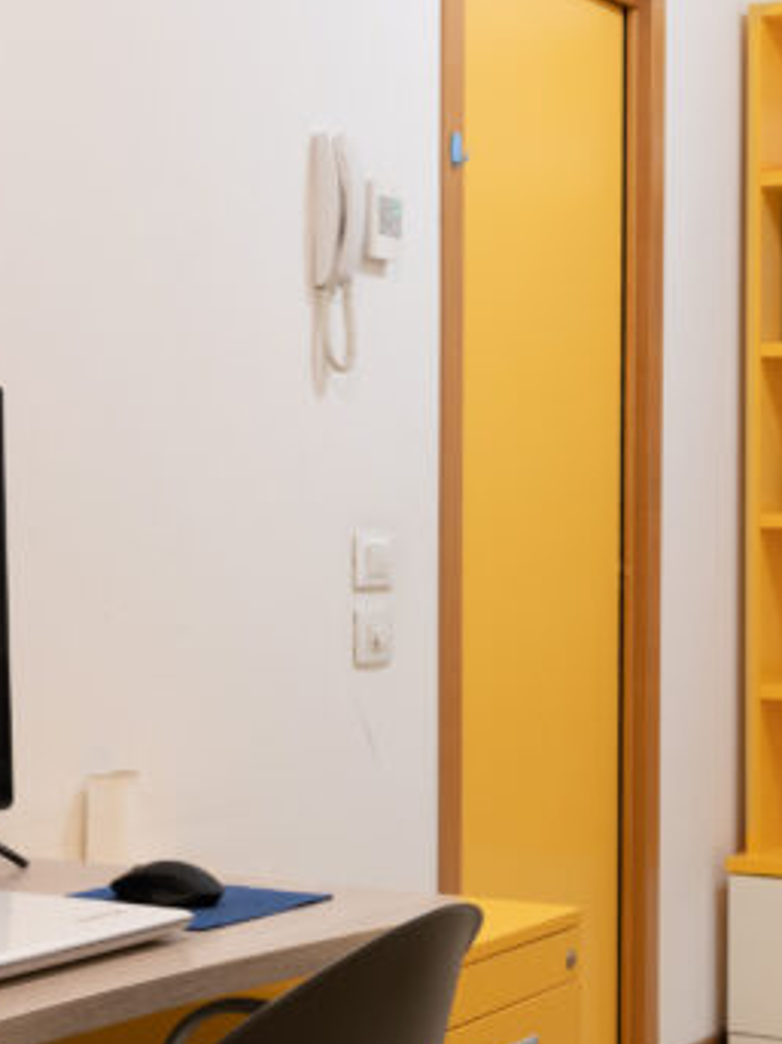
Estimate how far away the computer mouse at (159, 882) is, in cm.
222.2
